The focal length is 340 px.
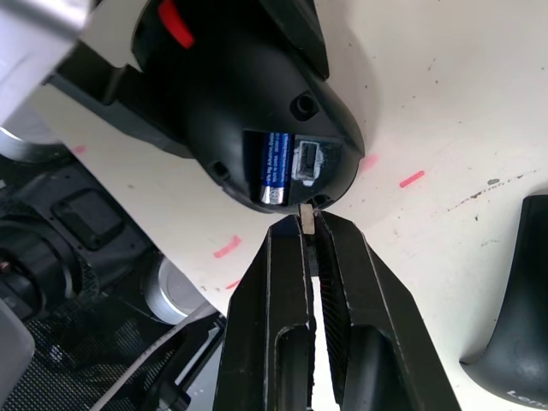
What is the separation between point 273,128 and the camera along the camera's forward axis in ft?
0.406

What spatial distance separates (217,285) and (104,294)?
7.76 inches

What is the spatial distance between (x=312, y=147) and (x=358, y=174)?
0.125 ft

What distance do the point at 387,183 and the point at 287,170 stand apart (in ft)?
0.174

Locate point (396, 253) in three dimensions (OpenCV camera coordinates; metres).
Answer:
(0.062, 0.027, 0.171)

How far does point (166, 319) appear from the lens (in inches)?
14.32

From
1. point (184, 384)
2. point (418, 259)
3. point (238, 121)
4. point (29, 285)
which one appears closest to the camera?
point (238, 121)

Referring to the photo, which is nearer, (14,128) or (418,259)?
(418,259)

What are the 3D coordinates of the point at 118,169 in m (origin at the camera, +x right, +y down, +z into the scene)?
(-0.090, -0.018, 0.193)

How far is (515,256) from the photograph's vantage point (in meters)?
0.149

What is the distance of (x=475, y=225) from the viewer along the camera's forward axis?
0.156m

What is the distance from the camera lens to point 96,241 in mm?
325

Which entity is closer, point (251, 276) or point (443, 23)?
point (251, 276)

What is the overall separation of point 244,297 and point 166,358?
625 mm

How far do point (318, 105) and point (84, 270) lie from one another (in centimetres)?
29.7

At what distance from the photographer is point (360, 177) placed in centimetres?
16.1

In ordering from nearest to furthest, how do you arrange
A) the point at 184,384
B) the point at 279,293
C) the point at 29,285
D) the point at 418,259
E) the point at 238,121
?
the point at 279,293, the point at 238,121, the point at 418,259, the point at 29,285, the point at 184,384

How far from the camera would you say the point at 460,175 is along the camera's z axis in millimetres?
149

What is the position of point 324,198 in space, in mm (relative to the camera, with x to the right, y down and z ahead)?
(21, -1, 147)

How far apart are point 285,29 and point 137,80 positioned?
0.199 feet

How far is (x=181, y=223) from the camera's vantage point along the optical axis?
0.197 meters

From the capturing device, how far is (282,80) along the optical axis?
0.389 ft

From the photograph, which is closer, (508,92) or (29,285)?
(508,92)
